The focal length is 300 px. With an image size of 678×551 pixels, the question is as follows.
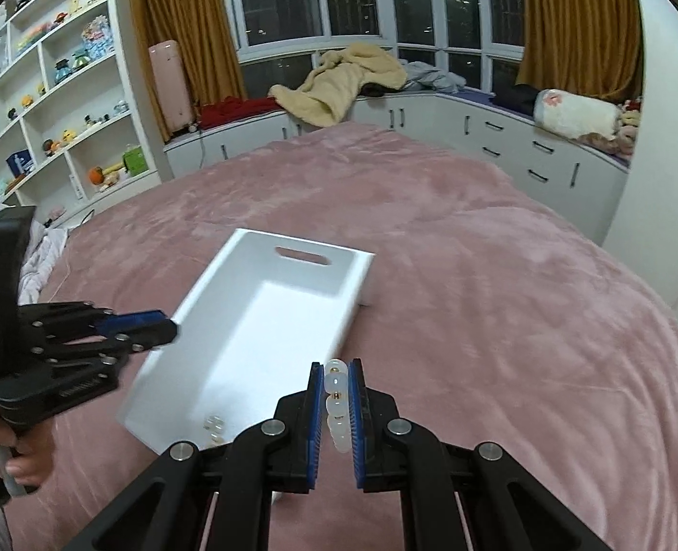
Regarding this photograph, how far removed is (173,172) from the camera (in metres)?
1.369

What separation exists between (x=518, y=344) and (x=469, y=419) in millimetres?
130

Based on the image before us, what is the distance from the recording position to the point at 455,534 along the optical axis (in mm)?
38

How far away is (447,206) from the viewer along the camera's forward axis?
1.860 feet

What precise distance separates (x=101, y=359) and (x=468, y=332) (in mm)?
389

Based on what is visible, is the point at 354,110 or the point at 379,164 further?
the point at 354,110

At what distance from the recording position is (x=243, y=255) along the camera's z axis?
1.282 ft

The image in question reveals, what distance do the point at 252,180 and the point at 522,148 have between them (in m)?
1.408

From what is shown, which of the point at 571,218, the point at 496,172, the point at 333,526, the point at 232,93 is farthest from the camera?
the point at 232,93

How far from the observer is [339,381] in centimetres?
11.4

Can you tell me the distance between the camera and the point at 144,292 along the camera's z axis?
1.513 feet

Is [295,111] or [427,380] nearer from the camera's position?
[427,380]

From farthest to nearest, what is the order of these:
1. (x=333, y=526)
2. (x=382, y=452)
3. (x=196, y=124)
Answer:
1. (x=196, y=124)
2. (x=333, y=526)
3. (x=382, y=452)

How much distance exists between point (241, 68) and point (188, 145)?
841mm

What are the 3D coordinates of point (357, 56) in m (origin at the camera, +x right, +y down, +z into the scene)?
(0.131, -1.528, 1.637)

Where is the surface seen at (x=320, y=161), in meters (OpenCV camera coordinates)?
(-0.056, -0.343, 0.839)

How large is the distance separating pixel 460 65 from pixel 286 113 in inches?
68.69

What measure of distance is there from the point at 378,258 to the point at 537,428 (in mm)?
337

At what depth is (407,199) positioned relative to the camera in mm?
559

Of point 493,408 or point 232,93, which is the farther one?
point 232,93

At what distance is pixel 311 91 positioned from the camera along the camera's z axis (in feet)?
5.325

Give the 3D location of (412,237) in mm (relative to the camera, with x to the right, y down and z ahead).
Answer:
(126, -65, 492)

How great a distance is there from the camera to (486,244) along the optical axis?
469mm
